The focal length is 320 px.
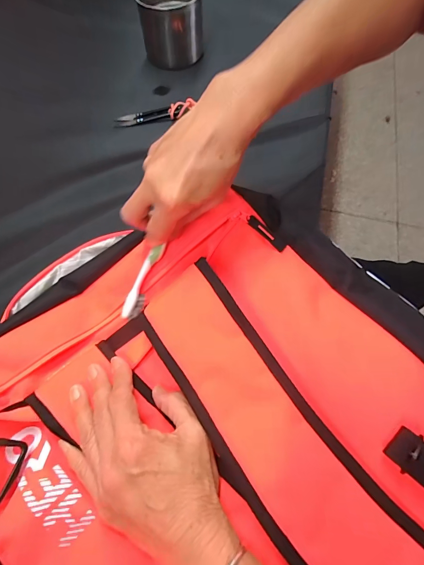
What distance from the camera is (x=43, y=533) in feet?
0.824

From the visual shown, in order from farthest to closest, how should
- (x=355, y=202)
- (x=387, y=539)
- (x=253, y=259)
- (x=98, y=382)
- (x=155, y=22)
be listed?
1. (x=355, y=202)
2. (x=155, y=22)
3. (x=253, y=259)
4. (x=98, y=382)
5. (x=387, y=539)

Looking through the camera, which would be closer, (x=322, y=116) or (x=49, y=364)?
(x=49, y=364)

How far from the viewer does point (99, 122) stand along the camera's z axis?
1.461 feet

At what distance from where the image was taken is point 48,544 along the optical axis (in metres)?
0.250

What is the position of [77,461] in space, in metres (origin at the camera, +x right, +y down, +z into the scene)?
(-0.113, 0.147, 0.271)

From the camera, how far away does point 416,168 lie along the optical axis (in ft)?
4.412

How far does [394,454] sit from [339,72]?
0.992 feet

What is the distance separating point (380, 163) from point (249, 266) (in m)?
1.322

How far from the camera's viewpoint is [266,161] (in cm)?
41.1

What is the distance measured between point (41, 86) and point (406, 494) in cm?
65.6

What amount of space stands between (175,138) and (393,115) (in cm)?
167.8

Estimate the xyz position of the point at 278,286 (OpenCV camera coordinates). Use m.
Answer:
(0.066, 0.002, 0.326)

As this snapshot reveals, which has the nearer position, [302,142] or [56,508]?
[56,508]

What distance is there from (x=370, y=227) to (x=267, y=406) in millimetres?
1155

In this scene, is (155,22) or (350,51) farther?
(155,22)

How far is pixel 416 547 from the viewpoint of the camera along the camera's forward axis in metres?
0.237

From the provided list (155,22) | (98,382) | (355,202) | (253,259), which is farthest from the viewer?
(355,202)

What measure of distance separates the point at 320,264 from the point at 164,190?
0.578 ft

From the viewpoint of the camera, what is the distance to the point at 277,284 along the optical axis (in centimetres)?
32.6

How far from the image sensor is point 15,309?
313mm

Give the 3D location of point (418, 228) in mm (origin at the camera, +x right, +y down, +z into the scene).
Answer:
(774, -210, 1229)

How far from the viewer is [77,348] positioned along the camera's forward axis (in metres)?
0.318
